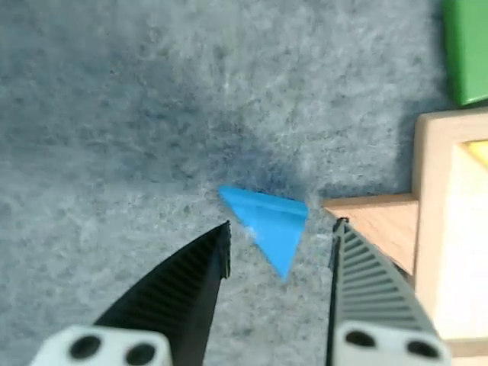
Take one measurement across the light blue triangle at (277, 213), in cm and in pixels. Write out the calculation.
Real size ≈ 2.2 cm
Edges: (252, 233), (296, 200)
Apparent size = √((296 − 252)² + (233 − 200)²) = 55 px
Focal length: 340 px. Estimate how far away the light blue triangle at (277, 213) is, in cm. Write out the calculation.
Distance = focal length × real size / apparent size = 340 × 2.2 / 55 = 13.6 cm
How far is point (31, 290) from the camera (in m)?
0.16
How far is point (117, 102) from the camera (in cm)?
12.7
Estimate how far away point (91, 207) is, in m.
0.14
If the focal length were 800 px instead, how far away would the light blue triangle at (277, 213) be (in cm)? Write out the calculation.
Distance = focal length × real size / apparent size = 800 × 2.2 / 55 = 32.0 cm
